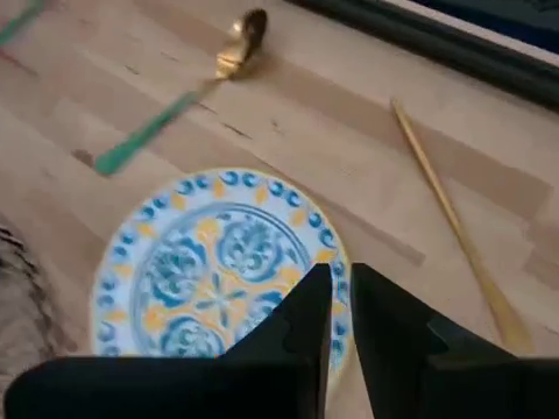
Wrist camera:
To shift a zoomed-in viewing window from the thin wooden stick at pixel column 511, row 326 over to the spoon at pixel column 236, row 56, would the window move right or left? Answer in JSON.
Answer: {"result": "left"}
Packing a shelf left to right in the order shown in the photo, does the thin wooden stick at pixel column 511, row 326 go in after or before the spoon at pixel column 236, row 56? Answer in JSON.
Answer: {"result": "after"}
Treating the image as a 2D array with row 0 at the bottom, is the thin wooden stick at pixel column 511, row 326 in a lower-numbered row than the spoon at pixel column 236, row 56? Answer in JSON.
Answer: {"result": "yes"}
